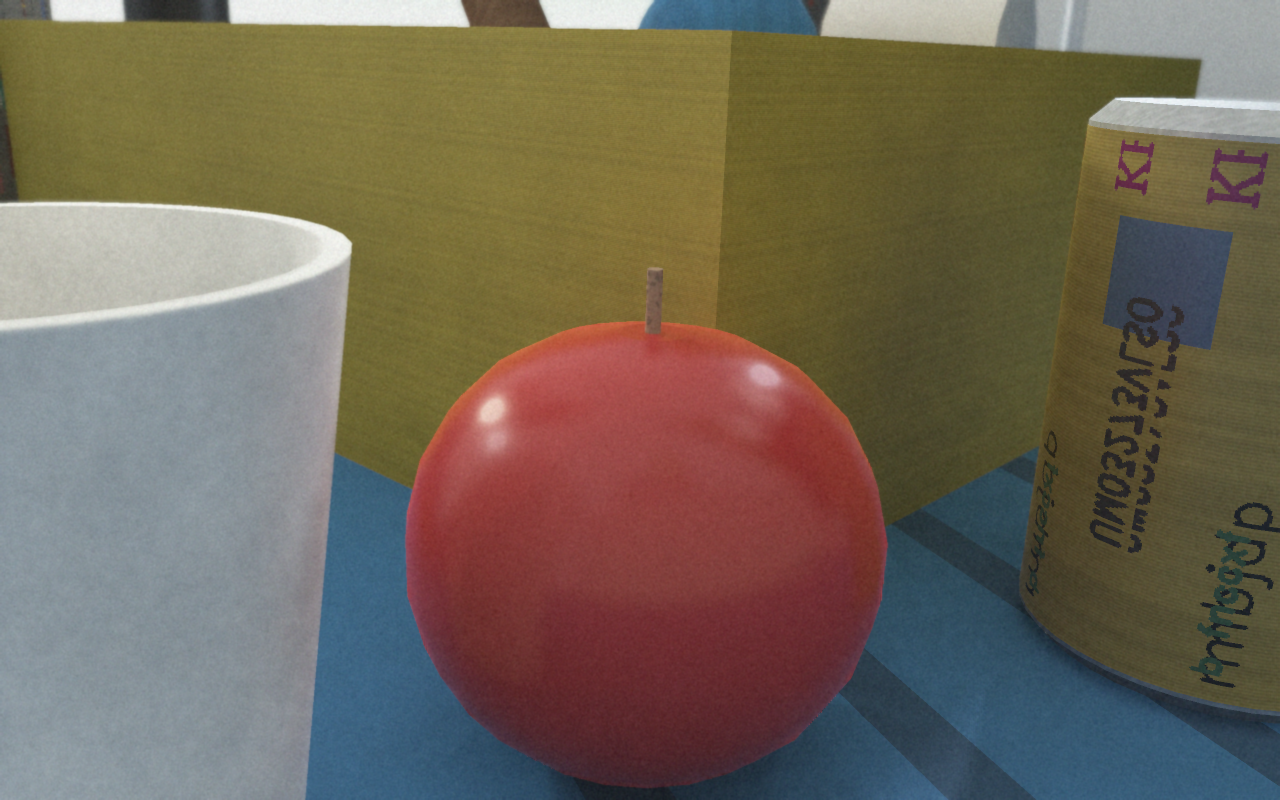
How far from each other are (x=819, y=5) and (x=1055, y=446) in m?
0.613

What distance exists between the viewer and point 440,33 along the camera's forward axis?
0.254 metres

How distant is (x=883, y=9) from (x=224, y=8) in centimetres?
40.3

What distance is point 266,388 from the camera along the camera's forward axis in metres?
0.109

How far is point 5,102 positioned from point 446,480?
40.8 cm

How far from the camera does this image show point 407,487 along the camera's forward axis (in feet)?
0.990

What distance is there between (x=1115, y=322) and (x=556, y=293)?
0.375 feet

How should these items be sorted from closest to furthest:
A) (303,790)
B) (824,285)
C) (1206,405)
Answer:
1. (303,790)
2. (1206,405)
3. (824,285)

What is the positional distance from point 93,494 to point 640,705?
0.079 meters

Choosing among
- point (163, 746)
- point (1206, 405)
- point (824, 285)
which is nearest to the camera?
point (163, 746)

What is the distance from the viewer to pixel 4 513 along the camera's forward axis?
9.3 centimetres

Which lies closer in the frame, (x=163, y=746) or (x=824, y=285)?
(x=163, y=746)

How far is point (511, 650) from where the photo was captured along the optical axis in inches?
6.01

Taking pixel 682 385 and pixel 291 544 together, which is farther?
pixel 682 385

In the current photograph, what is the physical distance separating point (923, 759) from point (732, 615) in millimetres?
66

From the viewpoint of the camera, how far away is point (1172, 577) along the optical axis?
20.1 cm

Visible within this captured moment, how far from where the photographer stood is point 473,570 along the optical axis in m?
0.155

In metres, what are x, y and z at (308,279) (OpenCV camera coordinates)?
(-0.033, -0.012, 0.111)

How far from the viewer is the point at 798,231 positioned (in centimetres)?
22.8

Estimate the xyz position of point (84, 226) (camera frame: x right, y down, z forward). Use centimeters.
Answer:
(-7.7, -2.4, 15.3)

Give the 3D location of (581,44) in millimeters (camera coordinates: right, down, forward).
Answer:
(-12, -72, 224)

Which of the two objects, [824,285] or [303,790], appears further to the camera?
[824,285]

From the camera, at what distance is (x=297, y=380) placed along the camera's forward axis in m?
0.114
